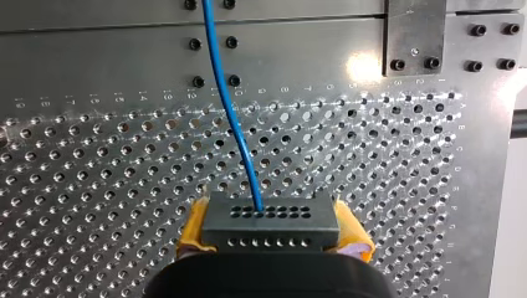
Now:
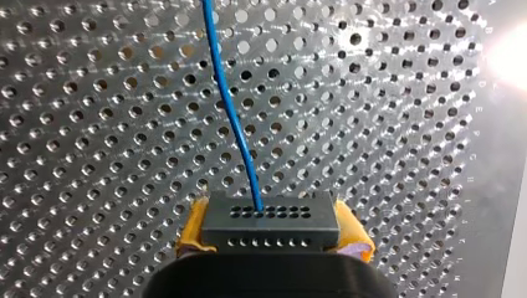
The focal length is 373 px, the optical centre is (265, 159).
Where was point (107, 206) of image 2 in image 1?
[124, 226]
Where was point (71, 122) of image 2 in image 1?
[98, 156]
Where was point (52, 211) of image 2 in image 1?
[78, 229]
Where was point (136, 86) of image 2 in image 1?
[151, 128]
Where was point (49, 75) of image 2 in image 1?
[82, 118]
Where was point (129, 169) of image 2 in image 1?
[143, 195]
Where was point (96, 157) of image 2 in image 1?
[116, 185]
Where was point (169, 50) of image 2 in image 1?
[179, 102]
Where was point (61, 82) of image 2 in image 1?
[91, 125]
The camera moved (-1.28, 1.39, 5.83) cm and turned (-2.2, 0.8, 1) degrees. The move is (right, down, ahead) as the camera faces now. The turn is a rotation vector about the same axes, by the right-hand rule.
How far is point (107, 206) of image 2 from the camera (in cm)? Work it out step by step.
Match in image 1: (124, 226)
Lens distortion: small
Corrected for the turn = (124, 226) rotated by (2.2, -0.8, -1) degrees = (120, 214)
Shift in x = 120 - 107 = 13 px
Pixels from centre = 120 - 265 = -145 px
Depth = (focal length · move right - pixels from centre · move ahead) / shift = (373 · (-1.28) - (-145) · 5.83) / 13 = (-477.44 - (-845.35)) / 13 = 367.91 / 13 = 28.3 cm
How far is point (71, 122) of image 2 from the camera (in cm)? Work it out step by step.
Match in image 1: (98, 156)
Lens distortion: small
Corrected for the turn = (98, 156) rotated by (2.2, -0.8, -1) degrees = (91, 145)
Shift in y = 145 - 122 = 23 px
Pixels from centre = 145 - 159 = -14 px
Depth = (focal length · move down - pixels from centre · move ahead) / shift = (373 · 1.39 - (-14) · 5.83) / 23 = (518.47 - (-81.62)) / 23 = 600.09 / 23 = 26.1 cm
